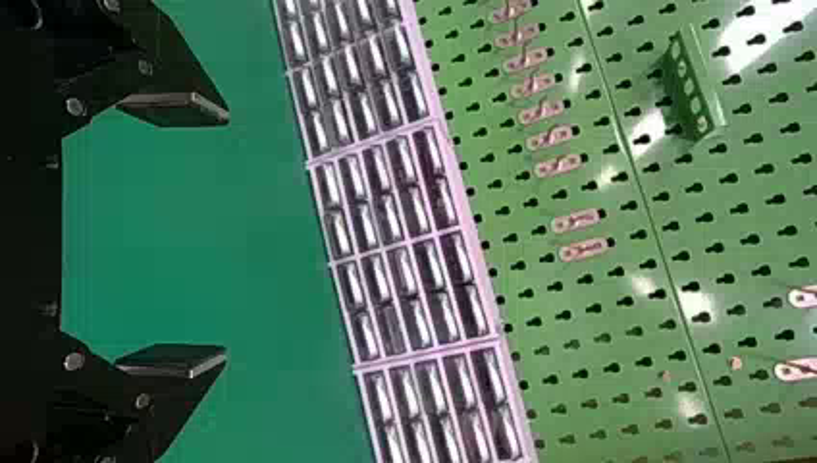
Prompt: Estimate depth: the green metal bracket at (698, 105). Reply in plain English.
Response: The green metal bracket at (698, 105) has a depth from the camera of 61.4 cm.

